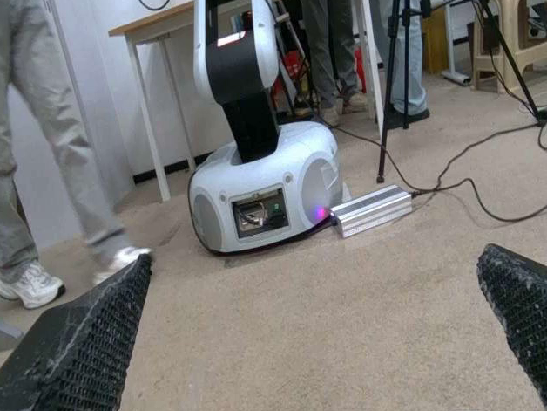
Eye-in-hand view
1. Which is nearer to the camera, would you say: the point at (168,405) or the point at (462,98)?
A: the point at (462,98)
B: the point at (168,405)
B: the point at (168,405)
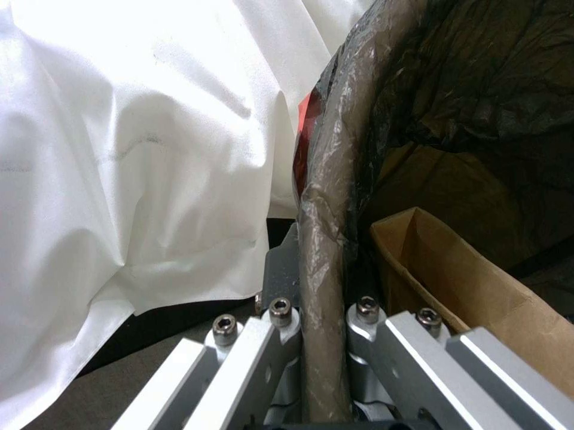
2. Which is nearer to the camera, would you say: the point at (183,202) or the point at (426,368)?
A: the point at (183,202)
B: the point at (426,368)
B: the point at (426,368)
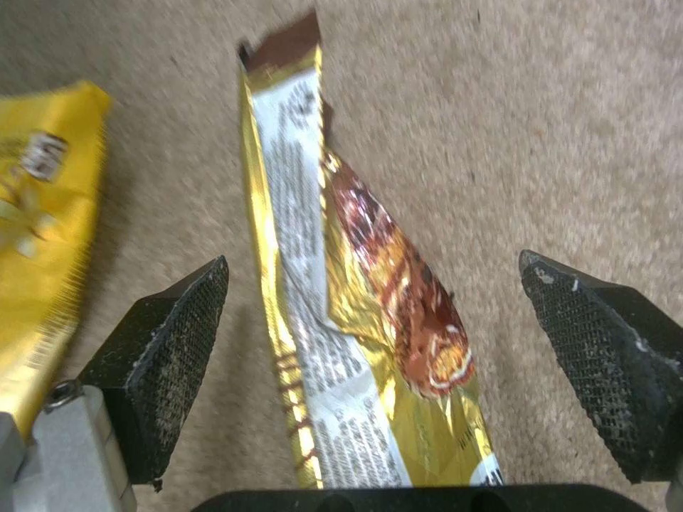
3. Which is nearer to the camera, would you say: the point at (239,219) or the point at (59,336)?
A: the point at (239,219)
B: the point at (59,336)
B: the point at (59,336)
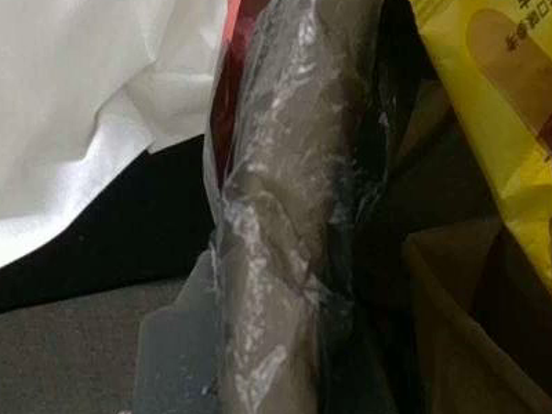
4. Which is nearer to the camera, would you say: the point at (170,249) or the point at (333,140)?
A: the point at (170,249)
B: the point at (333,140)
B: the point at (333,140)
